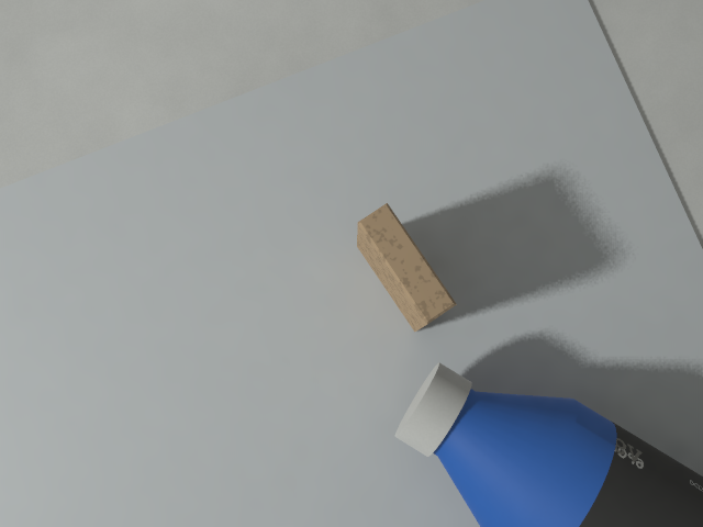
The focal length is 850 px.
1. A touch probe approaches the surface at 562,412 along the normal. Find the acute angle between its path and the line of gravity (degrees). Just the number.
59
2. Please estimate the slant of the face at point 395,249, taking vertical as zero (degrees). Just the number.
90
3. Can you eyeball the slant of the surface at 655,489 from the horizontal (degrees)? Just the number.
31
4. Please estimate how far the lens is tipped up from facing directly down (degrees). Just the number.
7
